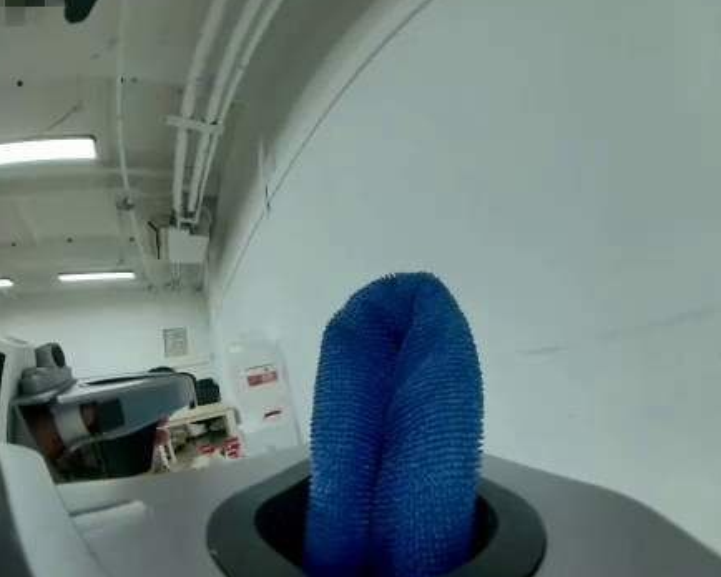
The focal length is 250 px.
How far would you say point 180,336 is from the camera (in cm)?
414.6

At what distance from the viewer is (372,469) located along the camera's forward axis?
0.057m

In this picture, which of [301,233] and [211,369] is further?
[211,369]

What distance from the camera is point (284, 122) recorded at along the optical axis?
4.471 ft

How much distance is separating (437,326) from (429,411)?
0.080 feet

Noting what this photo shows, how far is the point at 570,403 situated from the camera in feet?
1.049

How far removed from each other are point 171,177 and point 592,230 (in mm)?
3389

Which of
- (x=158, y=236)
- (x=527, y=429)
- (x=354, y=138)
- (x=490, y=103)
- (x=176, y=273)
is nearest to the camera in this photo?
(x=527, y=429)

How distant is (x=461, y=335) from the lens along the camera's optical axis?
67mm

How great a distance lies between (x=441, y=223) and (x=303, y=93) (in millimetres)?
1229

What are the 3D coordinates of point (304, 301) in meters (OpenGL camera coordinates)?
(-0.247, -0.056, -1.103)

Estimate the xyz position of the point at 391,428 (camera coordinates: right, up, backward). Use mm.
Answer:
(8, -37, -60)

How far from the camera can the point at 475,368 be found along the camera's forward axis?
0.062 meters

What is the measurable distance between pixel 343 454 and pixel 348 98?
1.130 meters

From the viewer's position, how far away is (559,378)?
1.122 feet

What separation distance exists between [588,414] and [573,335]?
144 millimetres

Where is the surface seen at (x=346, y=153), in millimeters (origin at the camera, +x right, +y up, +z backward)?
(-56, 486, -862)

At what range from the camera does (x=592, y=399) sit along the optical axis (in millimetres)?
291

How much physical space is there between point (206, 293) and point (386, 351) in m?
4.854

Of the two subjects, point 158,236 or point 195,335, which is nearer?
point 158,236

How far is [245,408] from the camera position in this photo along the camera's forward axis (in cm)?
119.7

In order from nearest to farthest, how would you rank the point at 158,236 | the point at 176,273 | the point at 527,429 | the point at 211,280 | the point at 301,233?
the point at 527,429 < the point at 301,233 < the point at 158,236 < the point at 211,280 < the point at 176,273

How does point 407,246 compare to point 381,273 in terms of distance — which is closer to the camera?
point 407,246
